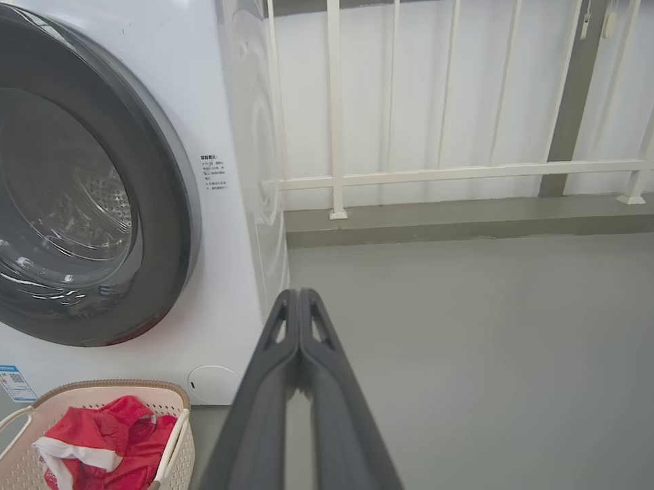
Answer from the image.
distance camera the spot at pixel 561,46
approximately 134.5 cm
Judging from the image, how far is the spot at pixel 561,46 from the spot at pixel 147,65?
approximately 151.6 cm
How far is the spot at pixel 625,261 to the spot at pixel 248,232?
approximately 124.1 cm
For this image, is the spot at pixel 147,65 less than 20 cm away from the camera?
no
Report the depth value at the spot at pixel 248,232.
approximately 48.7 cm
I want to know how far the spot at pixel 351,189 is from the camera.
approximately 152.5 cm
